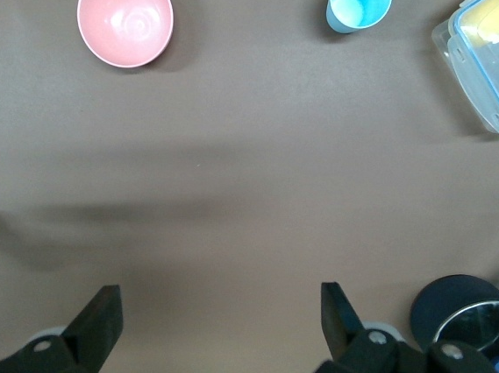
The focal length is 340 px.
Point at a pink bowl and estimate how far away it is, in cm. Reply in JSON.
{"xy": [124, 9], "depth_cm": 49.4}
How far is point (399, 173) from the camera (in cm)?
53.3
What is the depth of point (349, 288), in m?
0.57
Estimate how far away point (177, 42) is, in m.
0.51
